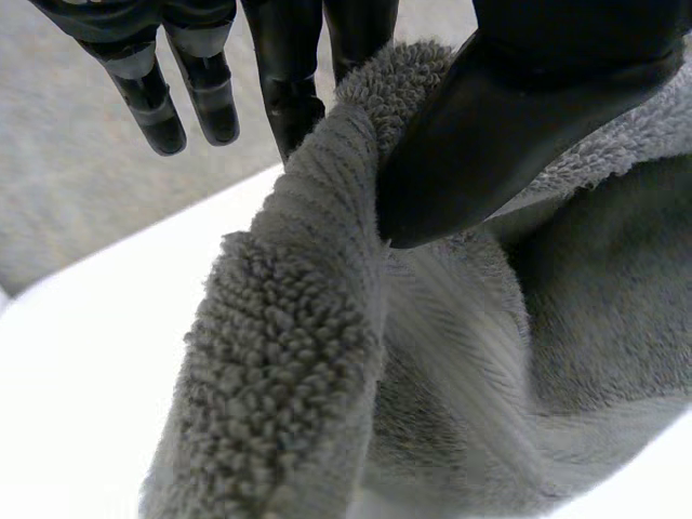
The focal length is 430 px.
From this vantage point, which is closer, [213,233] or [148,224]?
[213,233]

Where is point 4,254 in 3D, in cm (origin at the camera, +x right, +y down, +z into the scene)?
(-50.2, -1.3, 61.7)

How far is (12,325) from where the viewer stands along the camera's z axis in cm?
52.9

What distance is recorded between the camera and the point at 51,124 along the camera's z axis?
579mm

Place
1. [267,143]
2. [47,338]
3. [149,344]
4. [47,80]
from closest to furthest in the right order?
[149,344] → [47,338] → [47,80] → [267,143]

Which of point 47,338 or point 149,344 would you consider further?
point 47,338

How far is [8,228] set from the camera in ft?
1.992

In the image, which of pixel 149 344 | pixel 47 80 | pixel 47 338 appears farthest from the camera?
pixel 47 80

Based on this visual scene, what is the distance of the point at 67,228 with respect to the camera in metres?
0.634

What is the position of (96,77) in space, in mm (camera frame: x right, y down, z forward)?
(-344, -256, 578)

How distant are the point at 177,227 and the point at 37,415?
0.325 m

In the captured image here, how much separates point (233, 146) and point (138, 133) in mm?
136

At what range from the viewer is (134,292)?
471mm

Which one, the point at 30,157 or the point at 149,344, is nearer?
the point at 149,344

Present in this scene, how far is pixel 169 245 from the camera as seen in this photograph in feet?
1.831

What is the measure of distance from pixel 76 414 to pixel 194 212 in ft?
1.248

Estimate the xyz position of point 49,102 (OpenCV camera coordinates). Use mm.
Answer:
(-403, -218, 569)

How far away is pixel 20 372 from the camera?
16.29 inches

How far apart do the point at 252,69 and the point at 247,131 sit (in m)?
0.092

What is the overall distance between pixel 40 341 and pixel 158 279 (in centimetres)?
13.8

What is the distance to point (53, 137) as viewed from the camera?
1.922 feet

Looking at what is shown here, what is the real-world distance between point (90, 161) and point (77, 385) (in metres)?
0.387

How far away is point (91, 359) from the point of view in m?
0.384
